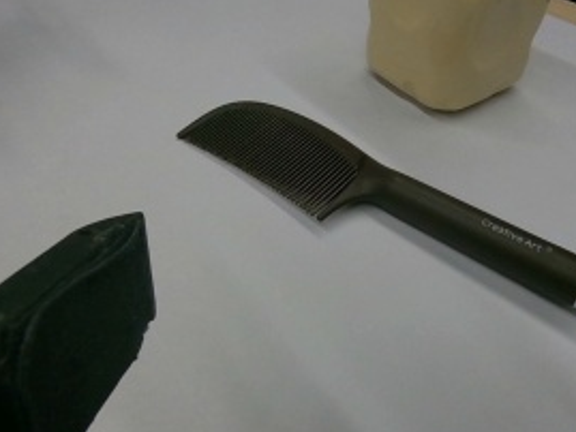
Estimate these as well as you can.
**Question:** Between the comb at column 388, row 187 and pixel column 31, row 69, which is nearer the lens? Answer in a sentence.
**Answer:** In this photo, of pixel column 31, row 69 and the comb at column 388, row 187, the one closer to the camera is the comb at column 388, row 187.

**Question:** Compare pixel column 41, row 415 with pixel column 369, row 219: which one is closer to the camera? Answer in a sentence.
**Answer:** When pixel column 41, row 415 and pixel column 369, row 219 are compared by distance to the camera, the closer is pixel column 41, row 415.

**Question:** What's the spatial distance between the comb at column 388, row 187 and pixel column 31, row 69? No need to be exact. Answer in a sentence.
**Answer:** The distance from the comb at column 388, row 187 to pixel column 31, row 69 is 26 cm.

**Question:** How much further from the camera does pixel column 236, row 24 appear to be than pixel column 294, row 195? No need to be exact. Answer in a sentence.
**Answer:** The depth gap between pixel column 294, row 195 and the farther pixel column 236, row 24 is 14 cm.

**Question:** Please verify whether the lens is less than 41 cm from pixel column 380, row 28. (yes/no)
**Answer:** yes

